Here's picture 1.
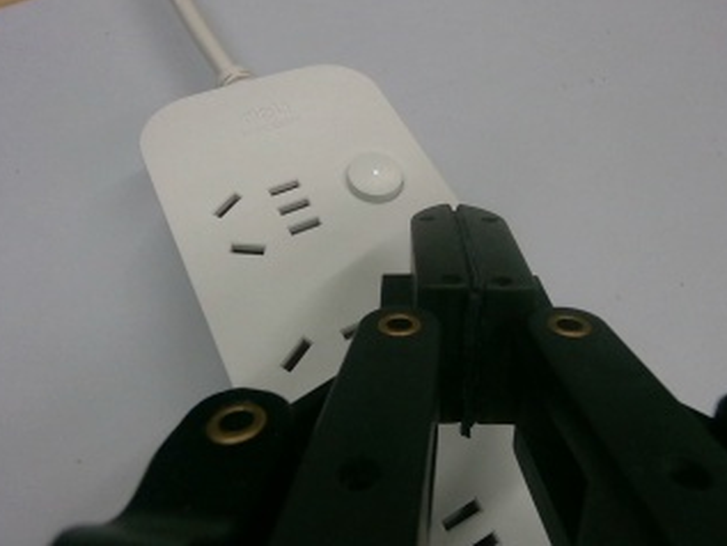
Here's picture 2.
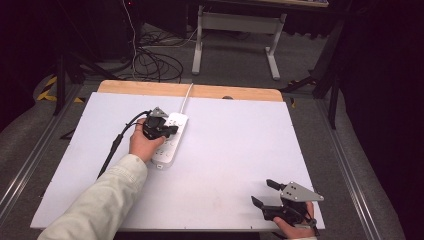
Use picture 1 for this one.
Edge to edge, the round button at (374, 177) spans 1.4 centimeters.
